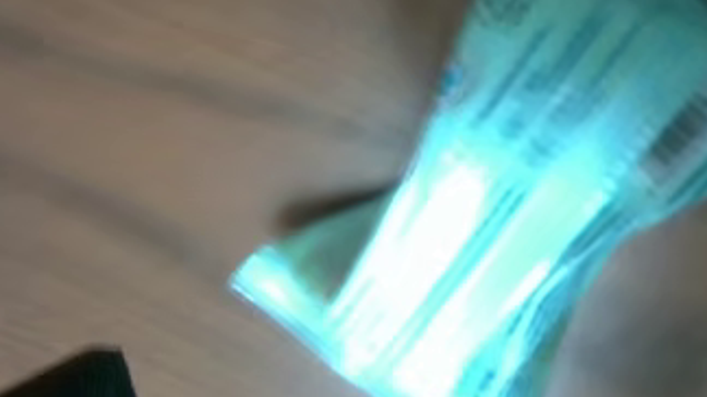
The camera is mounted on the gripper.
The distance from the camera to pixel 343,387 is 8.3 in.
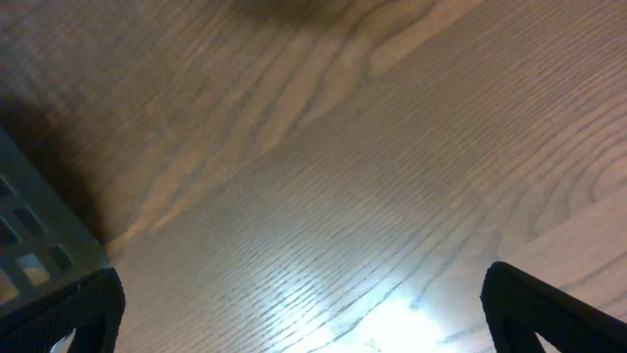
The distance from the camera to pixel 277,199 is 10.2 in.
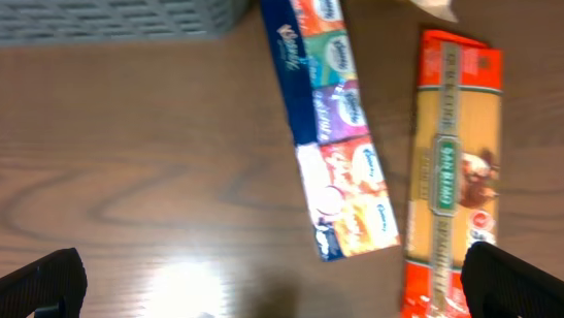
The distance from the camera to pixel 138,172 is 14.0 in.
